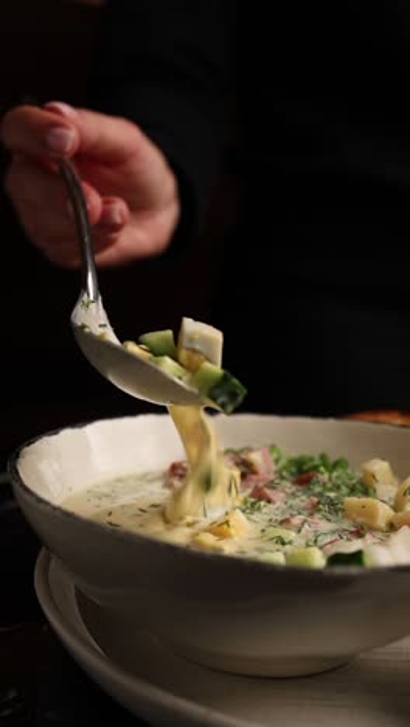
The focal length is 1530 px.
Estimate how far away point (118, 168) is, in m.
1.06
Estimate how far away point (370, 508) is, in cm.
70.0
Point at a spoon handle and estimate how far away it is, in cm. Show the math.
Pixel: (81, 230)
Edge pixels: (67, 162), (95, 299)
Size in the image = sqrt((95 - 67)^2 + (299 - 162)^2) = 140 px
Real size: about 7.6 cm
Distance = focal length * real size / size in the image = 1530 * 7.6 / 140 = 83.1 cm
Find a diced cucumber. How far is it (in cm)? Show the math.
Pixel: (218, 387)
Edge pixels: (198, 370), (239, 403)
Size in the image = sqrt((239 - 198)^2 + (403 - 370)^2) = 53 px
Real size: about 2.2 cm
Distance = focal length * real size / size in the image = 1530 * 2.2 / 53 = 63.5 cm
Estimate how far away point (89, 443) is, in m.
0.76
